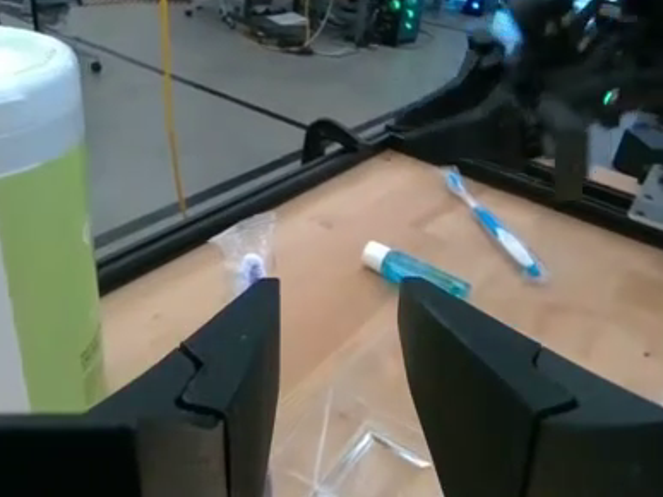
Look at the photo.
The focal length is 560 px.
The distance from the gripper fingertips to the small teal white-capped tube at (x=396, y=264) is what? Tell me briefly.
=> My estimate: 361 millimeters.
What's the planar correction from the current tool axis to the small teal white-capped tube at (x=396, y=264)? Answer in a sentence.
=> It's 81 millimeters to the right and 152 millimeters down.
